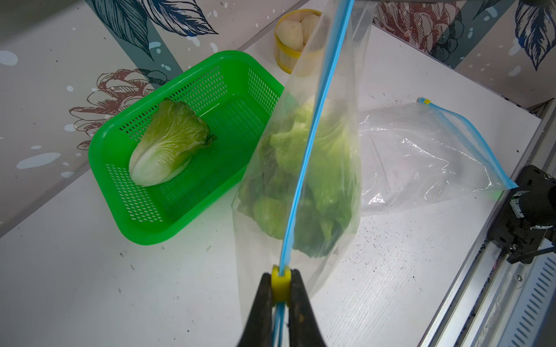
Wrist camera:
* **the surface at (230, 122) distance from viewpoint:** 49.0 centimetres
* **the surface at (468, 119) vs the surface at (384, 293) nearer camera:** the surface at (384, 293)
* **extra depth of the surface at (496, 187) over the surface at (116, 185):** 6.0 centimetres
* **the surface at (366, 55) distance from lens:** 56.0 centimetres
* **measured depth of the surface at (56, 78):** 37.3 centimetres
